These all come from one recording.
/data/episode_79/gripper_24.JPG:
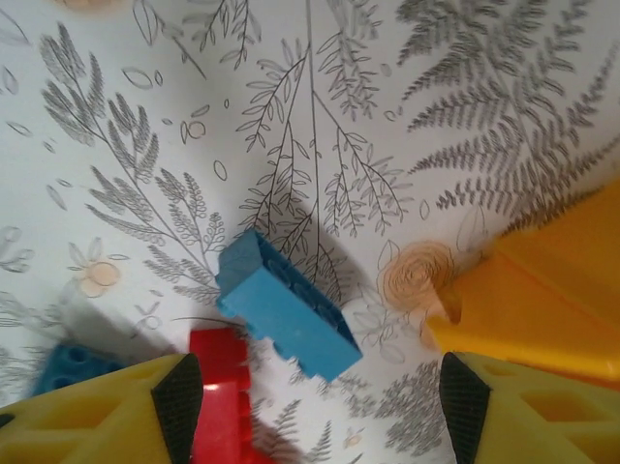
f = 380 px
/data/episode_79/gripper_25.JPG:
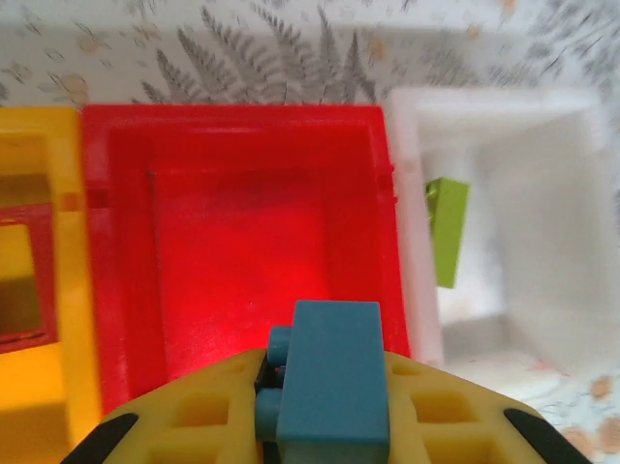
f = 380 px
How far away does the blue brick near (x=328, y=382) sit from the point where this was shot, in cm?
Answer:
6.9cm
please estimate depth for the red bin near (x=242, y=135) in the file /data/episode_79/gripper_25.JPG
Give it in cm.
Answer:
15.2cm
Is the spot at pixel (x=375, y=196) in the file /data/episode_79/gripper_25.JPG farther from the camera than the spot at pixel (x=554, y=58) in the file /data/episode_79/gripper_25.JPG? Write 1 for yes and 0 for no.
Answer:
0
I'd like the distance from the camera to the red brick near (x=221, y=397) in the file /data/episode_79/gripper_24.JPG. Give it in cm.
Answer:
14.5cm
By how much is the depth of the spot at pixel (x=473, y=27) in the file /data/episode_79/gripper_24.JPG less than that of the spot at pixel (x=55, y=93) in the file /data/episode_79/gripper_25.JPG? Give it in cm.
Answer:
6.2cm
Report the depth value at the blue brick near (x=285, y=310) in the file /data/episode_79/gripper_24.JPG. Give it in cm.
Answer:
13.5cm
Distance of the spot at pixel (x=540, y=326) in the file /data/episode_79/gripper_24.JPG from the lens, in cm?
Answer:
13.7cm
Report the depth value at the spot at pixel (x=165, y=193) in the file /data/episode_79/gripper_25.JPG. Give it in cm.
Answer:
20.9cm
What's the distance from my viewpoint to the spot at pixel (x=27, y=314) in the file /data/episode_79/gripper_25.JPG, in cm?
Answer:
19.2cm
